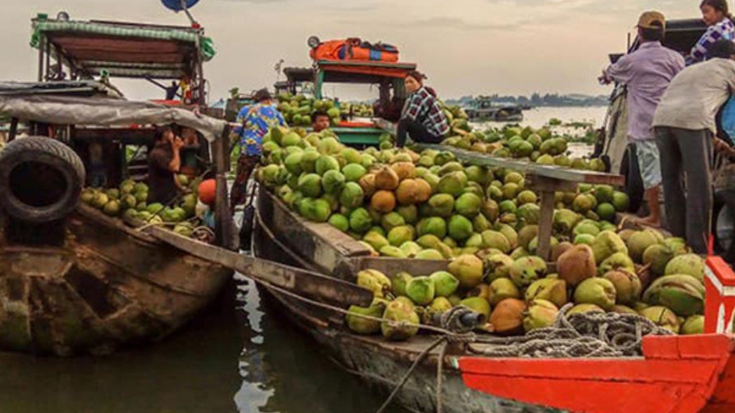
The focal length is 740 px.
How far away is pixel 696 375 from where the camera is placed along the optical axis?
7.65ft

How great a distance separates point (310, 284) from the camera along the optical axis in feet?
14.6

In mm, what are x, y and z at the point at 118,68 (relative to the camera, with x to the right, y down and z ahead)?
(-3527, -1948, 10517)

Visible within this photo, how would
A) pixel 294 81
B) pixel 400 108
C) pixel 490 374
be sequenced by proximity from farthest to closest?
pixel 294 81, pixel 400 108, pixel 490 374

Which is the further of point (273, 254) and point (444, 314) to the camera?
point (273, 254)

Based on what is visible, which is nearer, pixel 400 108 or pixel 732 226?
pixel 732 226

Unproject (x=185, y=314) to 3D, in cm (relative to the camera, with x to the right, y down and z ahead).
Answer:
(-135, 80, 555)

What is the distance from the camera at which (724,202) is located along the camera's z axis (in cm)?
645

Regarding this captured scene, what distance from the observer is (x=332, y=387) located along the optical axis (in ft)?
16.6

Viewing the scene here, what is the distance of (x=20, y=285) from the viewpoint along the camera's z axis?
4789 millimetres

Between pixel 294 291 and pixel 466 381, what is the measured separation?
2285 mm

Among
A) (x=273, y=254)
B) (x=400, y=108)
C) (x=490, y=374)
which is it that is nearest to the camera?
(x=490, y=374)

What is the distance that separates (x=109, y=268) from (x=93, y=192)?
733 millimetres

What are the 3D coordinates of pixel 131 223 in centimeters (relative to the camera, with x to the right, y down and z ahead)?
(-168, 12, 531)

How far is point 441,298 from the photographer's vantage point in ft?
13.6

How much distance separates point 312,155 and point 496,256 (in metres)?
1.94

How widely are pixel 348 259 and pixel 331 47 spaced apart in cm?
796

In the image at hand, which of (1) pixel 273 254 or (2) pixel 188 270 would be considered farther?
(1) pixel 273 254

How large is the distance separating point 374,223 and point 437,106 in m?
2.97

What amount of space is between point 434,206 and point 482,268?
879mm

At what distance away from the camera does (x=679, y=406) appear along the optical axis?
2.43 m

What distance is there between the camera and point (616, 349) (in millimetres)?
3044

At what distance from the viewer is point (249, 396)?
5.07 meters
